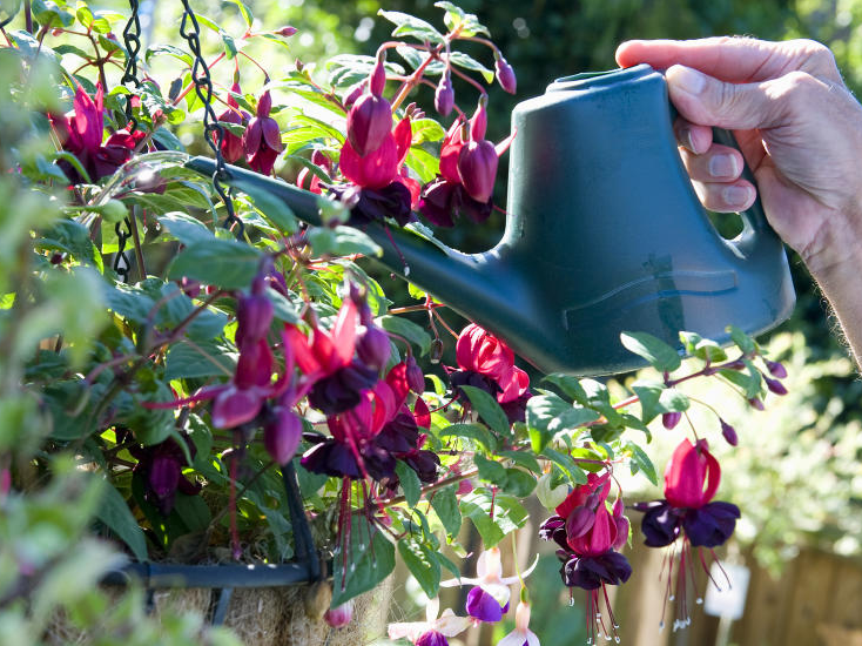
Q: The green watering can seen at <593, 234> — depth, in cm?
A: 88.5 centimeters
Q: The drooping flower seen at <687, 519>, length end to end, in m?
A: 0.104 meters
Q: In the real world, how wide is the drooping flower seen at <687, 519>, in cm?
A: 5.6 centimeters
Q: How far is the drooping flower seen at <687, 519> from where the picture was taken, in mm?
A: 853 millimeters
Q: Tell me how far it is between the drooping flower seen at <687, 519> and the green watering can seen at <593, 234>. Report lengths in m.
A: 0.170 meters
